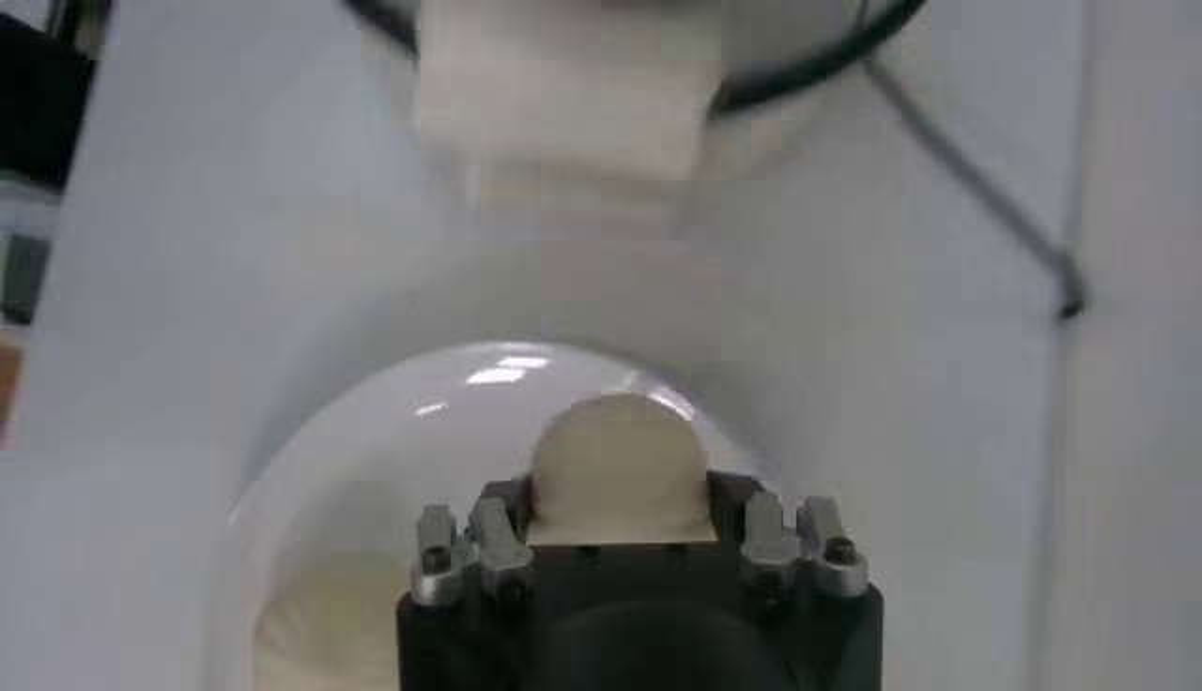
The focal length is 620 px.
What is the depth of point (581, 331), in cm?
36.4
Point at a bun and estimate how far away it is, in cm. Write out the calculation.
Location: (618, 464)
Edges: (531, 470), (705, 467)
Span in the image = √((705 − 531)² + (470 − 467)²) = 174 px
True span ≈ 6.6 cm
Depth = focal length × true span ÷ span in the image = 620 × 6.6 ÷ 174 = 23.5 cm
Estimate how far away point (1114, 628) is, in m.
0.370
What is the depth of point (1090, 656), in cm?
36.8
